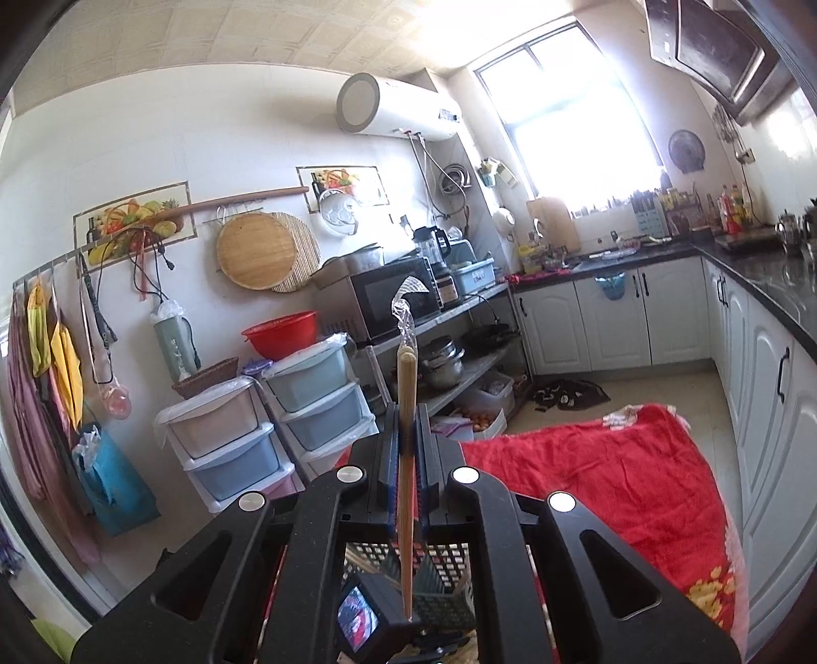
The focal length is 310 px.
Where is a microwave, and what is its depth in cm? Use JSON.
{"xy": [356, 305], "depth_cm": 118.5}
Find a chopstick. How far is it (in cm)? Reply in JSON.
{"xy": [407, 517], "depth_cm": 10.2}
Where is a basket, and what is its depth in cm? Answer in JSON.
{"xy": [222, 372], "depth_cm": 89.1}
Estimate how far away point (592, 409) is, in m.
1.502
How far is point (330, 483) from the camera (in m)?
0.074
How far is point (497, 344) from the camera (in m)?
1.855
